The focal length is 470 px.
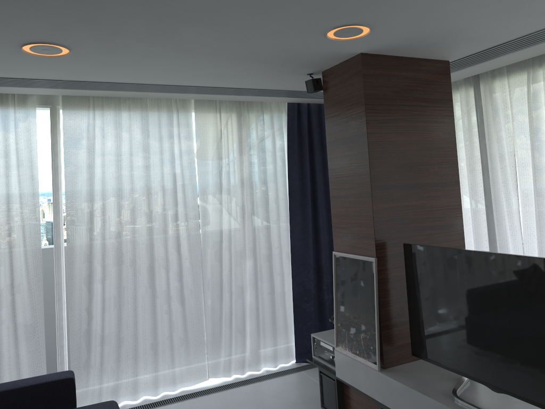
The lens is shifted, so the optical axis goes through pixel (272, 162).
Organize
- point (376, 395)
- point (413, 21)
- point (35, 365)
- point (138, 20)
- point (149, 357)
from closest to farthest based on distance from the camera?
point (138, 20) → point (413, 21) → point (376, 395) → point (35, 365) → point (149, 357)

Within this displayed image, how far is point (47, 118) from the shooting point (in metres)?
3.95

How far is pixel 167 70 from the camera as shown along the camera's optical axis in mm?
3254

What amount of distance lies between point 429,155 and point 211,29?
175 centimetres

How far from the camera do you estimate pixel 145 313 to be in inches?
159

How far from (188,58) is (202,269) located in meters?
2.22

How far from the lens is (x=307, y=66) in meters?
3.39

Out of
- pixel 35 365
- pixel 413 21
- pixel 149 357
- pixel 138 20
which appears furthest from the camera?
pixel 149 357

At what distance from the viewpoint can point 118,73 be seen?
10.7ft

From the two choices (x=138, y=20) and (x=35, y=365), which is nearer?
(x=138, y=20)

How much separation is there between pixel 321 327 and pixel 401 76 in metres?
2.74

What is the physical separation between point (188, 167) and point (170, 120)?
46 centimetres

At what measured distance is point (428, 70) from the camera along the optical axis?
3.36 m

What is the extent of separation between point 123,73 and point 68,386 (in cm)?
216

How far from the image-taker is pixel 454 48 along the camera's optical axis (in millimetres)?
3155

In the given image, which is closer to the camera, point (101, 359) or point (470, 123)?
point (101, 359)

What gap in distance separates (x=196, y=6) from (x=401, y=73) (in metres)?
1.64

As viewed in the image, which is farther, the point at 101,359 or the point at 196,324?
the point at 196,324

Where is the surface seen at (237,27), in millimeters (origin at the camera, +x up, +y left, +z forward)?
(720, 187, 2515)

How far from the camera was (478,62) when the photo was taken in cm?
353

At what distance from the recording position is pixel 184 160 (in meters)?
4.28

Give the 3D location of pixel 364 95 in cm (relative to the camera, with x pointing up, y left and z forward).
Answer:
(44, -60, 309)

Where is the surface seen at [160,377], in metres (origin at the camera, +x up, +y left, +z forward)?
(-1.83, 0.95, 4.02)
